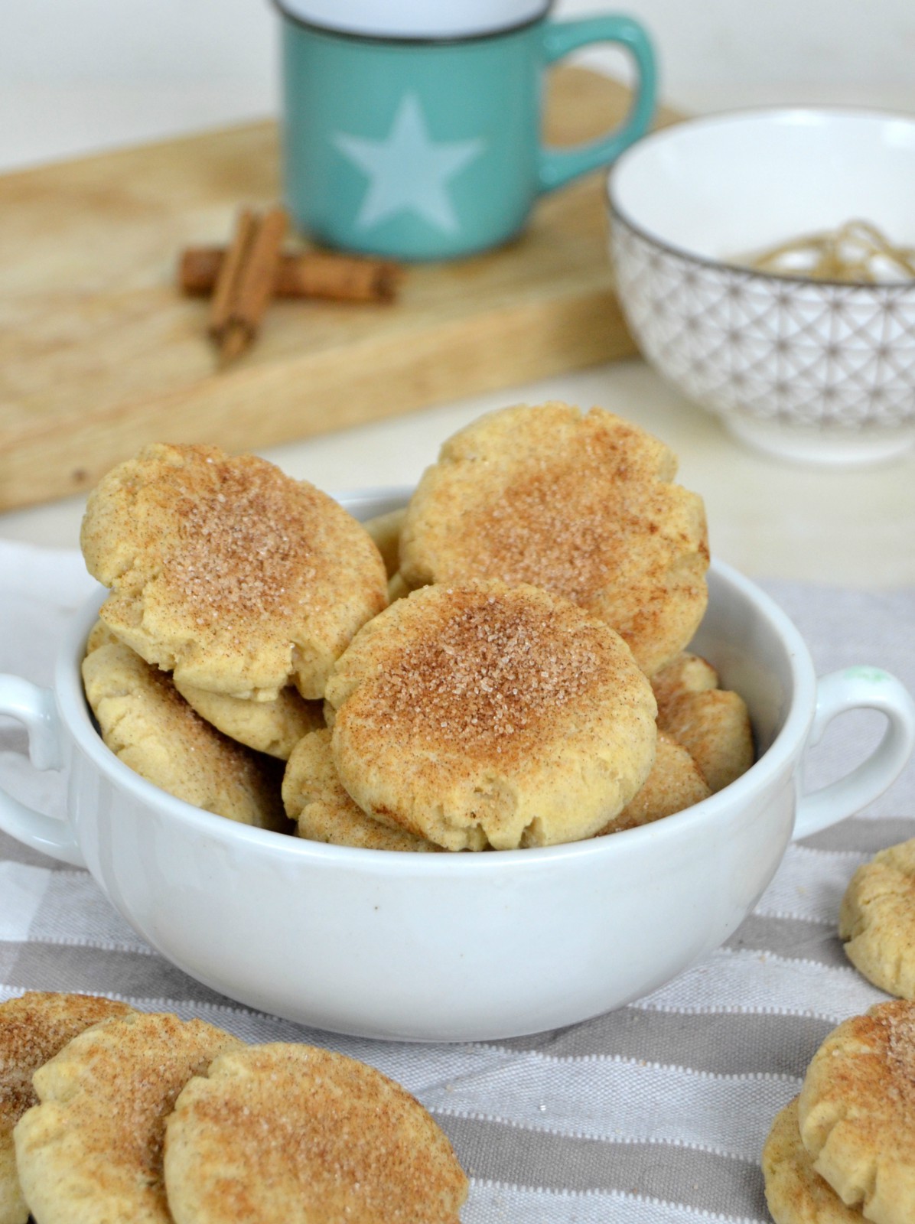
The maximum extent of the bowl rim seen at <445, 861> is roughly 12.6 cm.
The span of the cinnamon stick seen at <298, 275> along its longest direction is 6.7 cm.
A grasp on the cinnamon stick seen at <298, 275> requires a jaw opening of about 1.3 cm.
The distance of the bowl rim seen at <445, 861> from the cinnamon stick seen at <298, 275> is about 34.6 cm.
